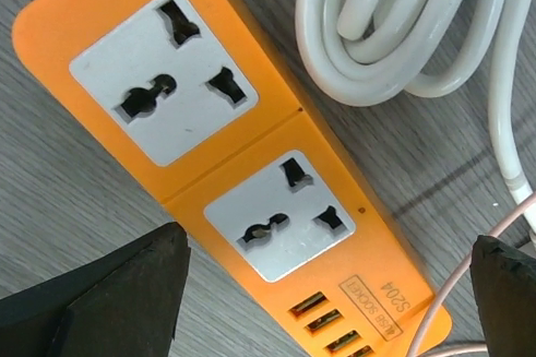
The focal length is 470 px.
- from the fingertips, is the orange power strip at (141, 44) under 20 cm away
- yes
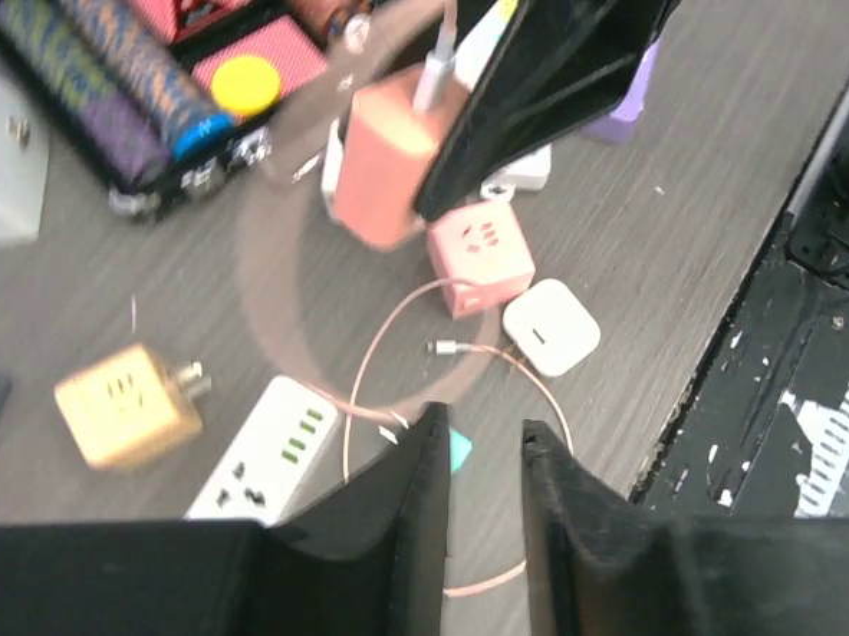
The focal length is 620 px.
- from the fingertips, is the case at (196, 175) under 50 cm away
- yes
